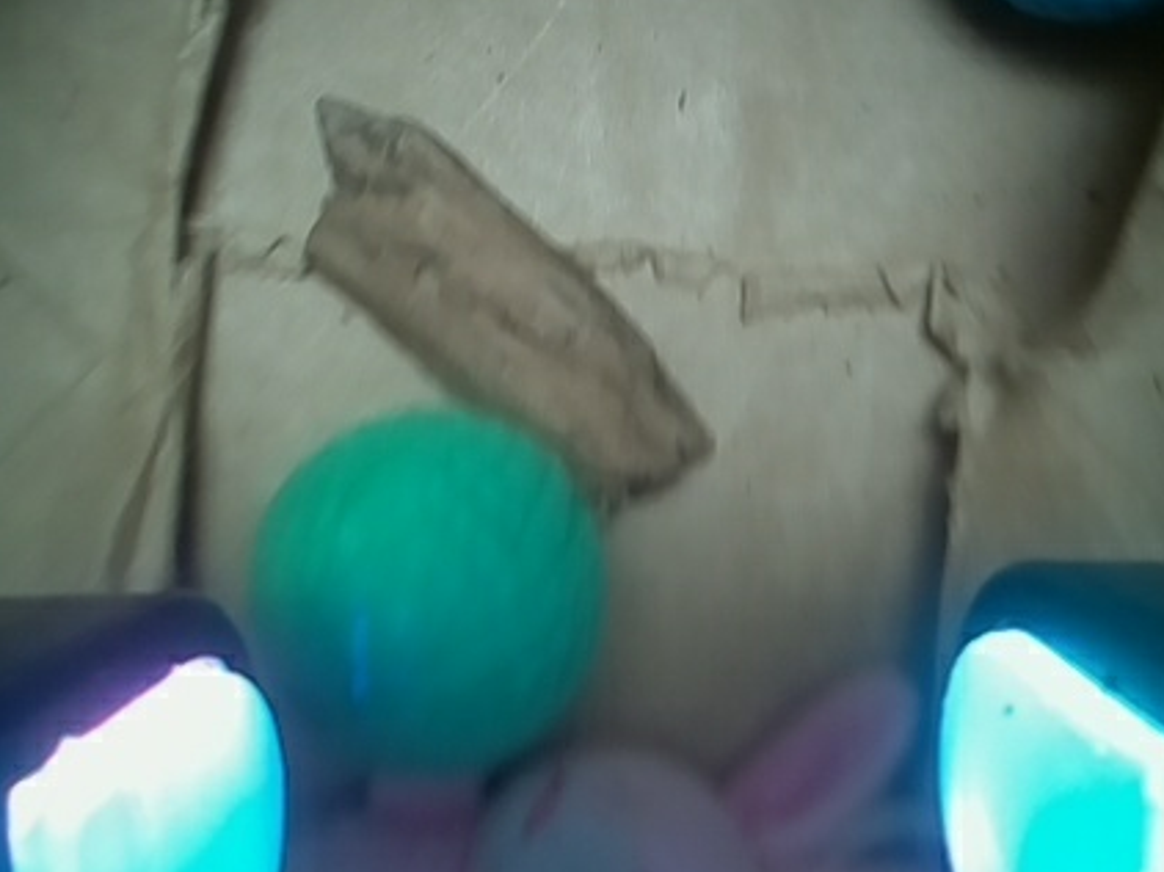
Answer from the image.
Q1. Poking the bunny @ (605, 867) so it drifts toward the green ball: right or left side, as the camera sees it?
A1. Right.

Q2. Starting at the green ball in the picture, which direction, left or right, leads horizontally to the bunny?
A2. Right.

